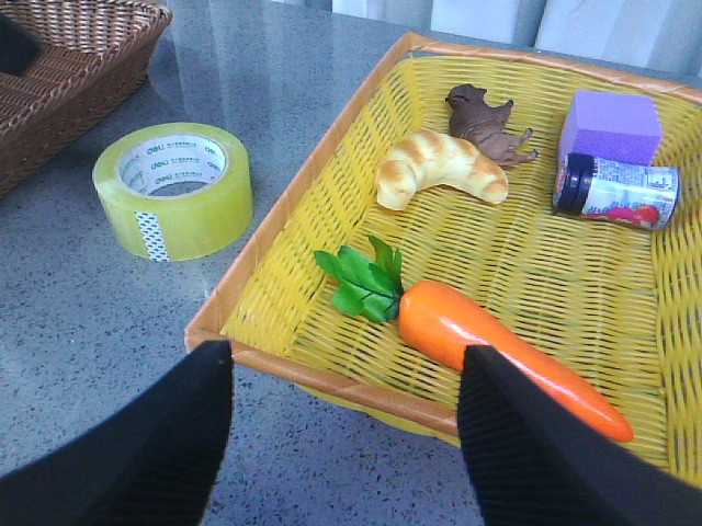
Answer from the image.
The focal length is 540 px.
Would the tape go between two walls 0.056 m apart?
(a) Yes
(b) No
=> b
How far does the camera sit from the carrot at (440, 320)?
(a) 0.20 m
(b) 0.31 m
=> b
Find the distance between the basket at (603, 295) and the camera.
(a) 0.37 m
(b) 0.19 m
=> a
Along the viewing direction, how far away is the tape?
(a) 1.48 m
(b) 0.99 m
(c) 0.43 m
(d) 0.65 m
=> c
